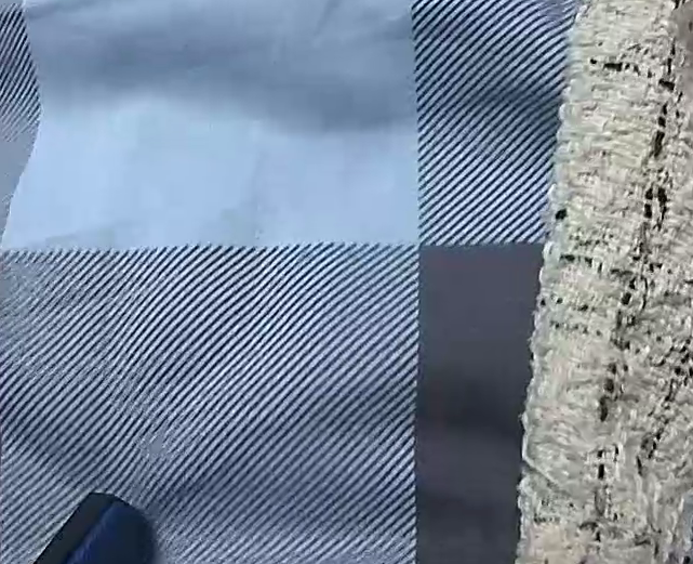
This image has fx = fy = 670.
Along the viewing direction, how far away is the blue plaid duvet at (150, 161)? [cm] Approximately 12.1 cm.
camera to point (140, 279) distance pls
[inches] Approximately 4.4 in.
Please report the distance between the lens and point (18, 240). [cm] Approximately 11.6 cm.
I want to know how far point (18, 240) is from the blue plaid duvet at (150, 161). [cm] Approximately 3.0 cm.
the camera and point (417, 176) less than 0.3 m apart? Yes.
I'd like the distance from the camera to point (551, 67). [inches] Approximately 4.5 in.
